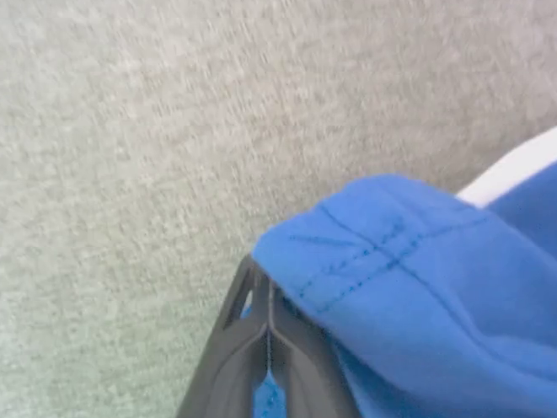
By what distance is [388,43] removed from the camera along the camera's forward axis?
0.117 metres

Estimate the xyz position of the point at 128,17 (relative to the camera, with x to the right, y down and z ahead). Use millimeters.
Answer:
(-45, -57, 123)

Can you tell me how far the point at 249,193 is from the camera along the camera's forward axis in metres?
0.114

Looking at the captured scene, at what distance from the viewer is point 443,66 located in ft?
0.380

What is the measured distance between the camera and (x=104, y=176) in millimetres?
117

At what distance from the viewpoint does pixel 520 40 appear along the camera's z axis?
11.6 cm

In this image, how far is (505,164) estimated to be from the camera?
10.1 cm

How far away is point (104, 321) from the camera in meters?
0.114

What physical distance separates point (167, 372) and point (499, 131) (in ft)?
0.369

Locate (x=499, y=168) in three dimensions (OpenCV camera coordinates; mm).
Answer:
(54, -10, 101)

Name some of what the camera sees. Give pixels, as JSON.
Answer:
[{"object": "garment", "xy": [547, 349]}]

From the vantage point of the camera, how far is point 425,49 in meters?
0.117

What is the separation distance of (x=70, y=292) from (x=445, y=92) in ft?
0.387

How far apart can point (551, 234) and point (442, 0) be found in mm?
73

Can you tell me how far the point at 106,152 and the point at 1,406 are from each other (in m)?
0.076
